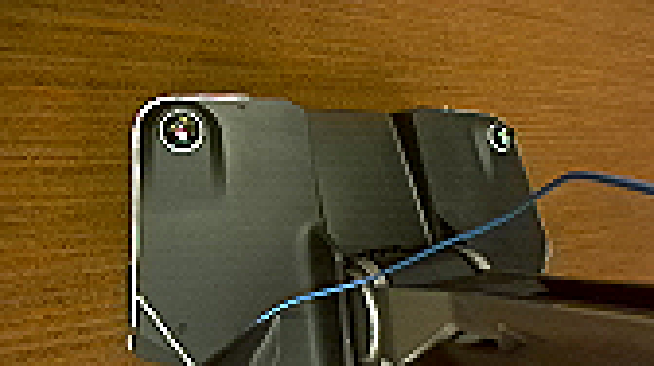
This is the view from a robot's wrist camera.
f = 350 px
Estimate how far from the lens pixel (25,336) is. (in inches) roughly 22.5 inches
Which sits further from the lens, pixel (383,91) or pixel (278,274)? pixel (383,91)
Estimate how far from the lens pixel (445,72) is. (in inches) roughly 38.2 inches
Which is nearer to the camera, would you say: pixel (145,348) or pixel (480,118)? pixel (145,348)
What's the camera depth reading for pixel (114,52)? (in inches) roughly 27.5 inches
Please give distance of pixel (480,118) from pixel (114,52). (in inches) roughly 28.3 inches
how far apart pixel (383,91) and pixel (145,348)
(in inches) roughly 29.3 inches
